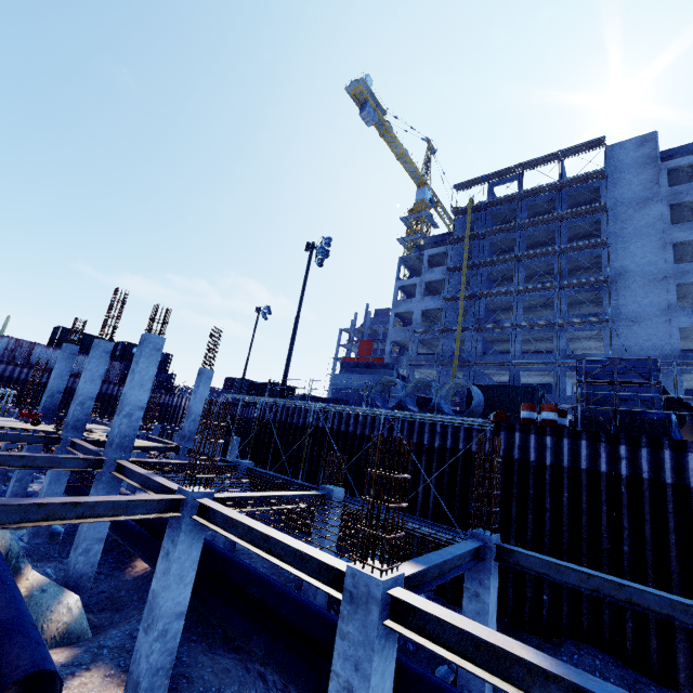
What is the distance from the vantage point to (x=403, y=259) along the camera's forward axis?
1972 inches

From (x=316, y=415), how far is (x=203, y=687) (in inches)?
466

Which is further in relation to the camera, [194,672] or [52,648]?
[52,648]

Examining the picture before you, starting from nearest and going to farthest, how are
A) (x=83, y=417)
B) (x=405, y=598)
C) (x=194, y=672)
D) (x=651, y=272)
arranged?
(x=405, y=598) < (x=194, y=672) < (x=83, y=417) < (x=651, y=272)

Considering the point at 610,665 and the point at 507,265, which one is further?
the point at 507,265

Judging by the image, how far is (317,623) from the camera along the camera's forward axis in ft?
24.8

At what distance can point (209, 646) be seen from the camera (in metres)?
9.01

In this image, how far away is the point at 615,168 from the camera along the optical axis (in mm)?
35688

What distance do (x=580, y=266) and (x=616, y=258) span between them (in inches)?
177

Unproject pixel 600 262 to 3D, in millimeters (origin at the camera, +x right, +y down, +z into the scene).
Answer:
(26679, -8817, 36406)

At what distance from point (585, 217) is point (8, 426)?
4715 centimetres

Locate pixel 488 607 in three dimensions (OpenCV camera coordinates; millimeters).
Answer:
(3246, 5961, 7898)

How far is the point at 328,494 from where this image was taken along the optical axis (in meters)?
11.4

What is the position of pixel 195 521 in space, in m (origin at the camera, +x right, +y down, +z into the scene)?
(-3.36, 3.90, 7.72)

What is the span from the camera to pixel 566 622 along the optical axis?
406 inches

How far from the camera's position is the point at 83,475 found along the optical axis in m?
16.2

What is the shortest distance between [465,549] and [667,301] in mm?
34900

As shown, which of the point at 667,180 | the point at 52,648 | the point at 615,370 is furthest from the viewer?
the point at 667,180

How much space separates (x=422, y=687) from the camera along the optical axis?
6.04 m

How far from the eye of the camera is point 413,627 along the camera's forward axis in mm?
4410

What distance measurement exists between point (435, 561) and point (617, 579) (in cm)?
403

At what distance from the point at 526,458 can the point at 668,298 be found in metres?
29.0

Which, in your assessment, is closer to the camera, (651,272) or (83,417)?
(83,417)
